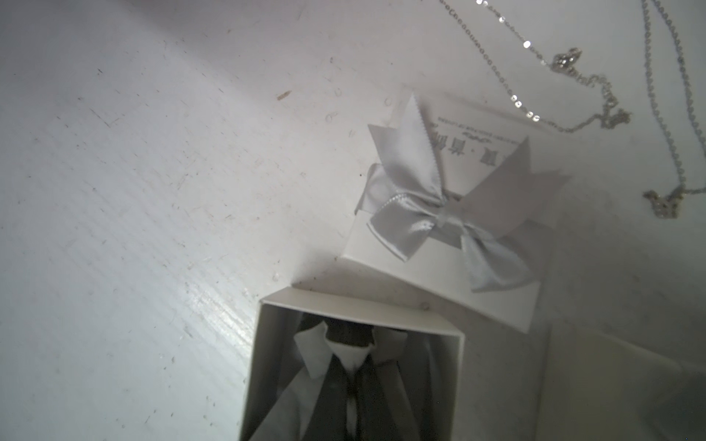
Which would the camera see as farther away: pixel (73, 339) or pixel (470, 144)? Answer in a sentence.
Of the two, pixel (73, 339) and pixel (470, 144), the farther is pixel (73, 339).
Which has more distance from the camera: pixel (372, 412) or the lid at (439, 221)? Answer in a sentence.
Of the lid at (439, 221) and pixel (372, 412), the more distant from the viewpoint is the lid at (439, 221).
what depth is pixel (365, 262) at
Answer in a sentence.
The picture puts pixel (365, 262) at a depth of 9.7 cm.
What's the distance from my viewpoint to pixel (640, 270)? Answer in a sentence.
In this image, the depth of pixel (640, 270) is roughly 11.4 cm.
